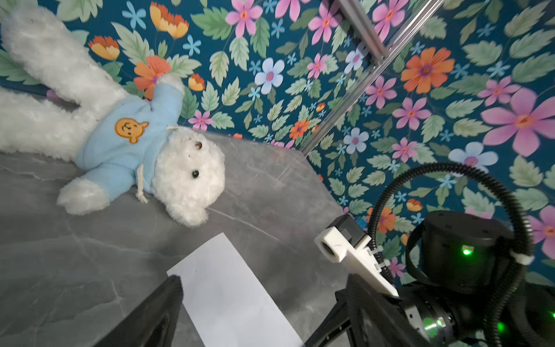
the white teddy bear at (126, 141) along-axis offset from the gripper tips: 18.1 centimetres.
left/right shift for the paper at (234, 297): Left by 3.5 centimetres.
Cam view up-or-down from the gripper's centerline for the paper at (234, 297): Down.
the white teddy bear at (126, 141) sideways distance from gripper: Left by 18.4 centimetres.
